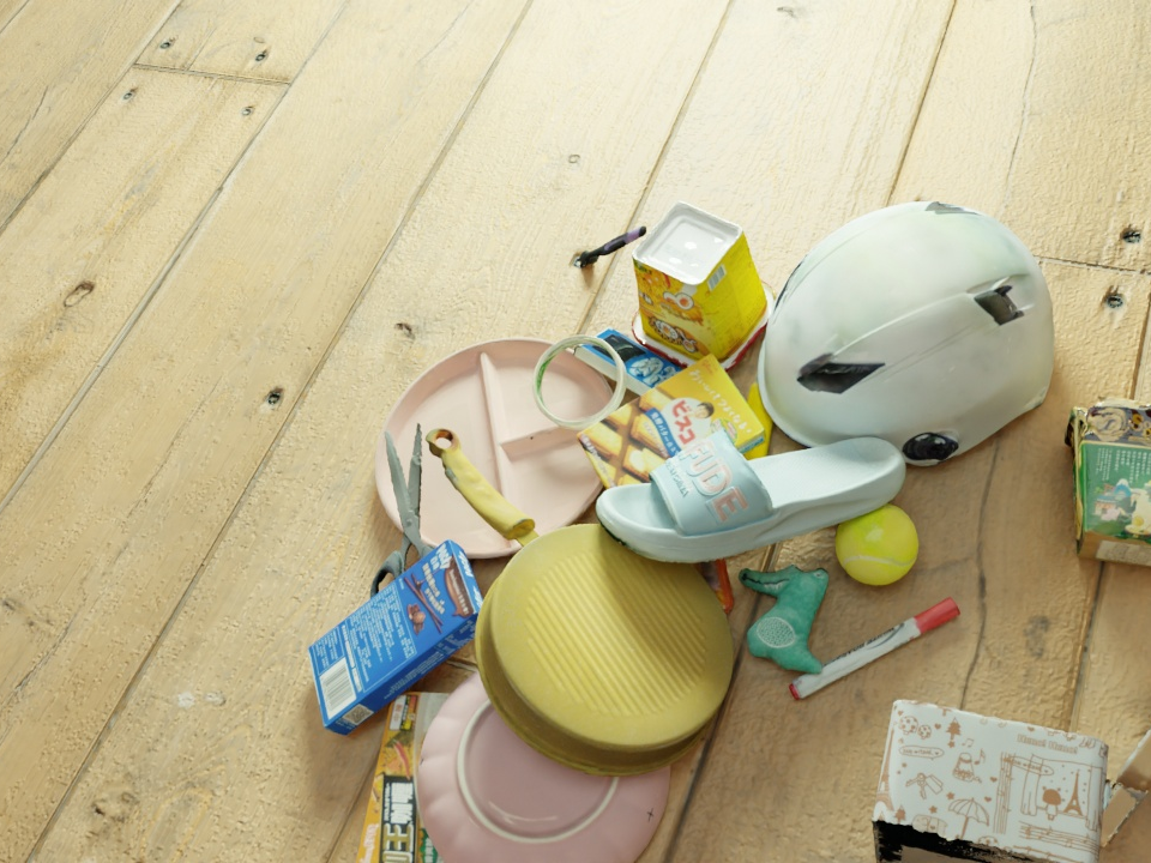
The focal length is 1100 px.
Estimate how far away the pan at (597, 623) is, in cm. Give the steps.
Edges: (430, 450), (726, 615)
Actual size across the view ≈ 26.9 cm
Apparent size = √((726 - 430)² + (615 - 450)²) = 339 px
Depth = focal length × actual size / apparent size = 1100 × 26.9 / 339 = 87.3 cm
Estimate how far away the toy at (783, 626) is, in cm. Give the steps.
Edges: (792, 565), (792, 671)
Actual size across the view ≈ 8.5 cm
Apparent size = 671 - 565 = 106 px
Depth = focal length × actual size / apparent size = 1100 × 8.5 / 106 = 88.2 cm
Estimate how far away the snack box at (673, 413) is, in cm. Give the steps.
Edges: (601, 482), (758, 397)
Actual size across the view ≈ 15.2 cm
Apparent size = √((758 - 601)² + (482 - 397)²) = 179 px
Depth = focal length × actual size / apparent size = 1100 × 15.2 / 179 = 93.4 cm
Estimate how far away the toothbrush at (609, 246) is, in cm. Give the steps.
Edges: (572, 264), (646, 227)
Actual size across the view ≈ 7.7 cm
Apparent size = √((646 - 572)² + (264 - 227)²) = 83 px
Depth = focal length × actual size / apparent size = 1100 × 7.7 / 83 = 102.0 cm
